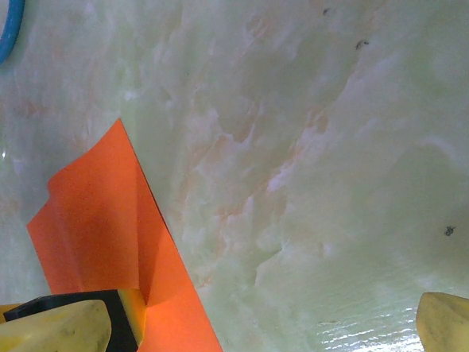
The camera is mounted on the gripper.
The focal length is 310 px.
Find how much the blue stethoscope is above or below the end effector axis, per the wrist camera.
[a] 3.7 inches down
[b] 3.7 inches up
[b]
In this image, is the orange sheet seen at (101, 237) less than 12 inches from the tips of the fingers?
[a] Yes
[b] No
[a]
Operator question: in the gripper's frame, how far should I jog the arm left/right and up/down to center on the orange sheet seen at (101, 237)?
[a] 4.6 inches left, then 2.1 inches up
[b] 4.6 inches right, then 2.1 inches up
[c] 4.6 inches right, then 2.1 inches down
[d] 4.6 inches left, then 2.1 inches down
[d]
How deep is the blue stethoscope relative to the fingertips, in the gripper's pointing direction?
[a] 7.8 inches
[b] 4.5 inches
[a]
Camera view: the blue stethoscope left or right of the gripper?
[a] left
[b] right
[a]
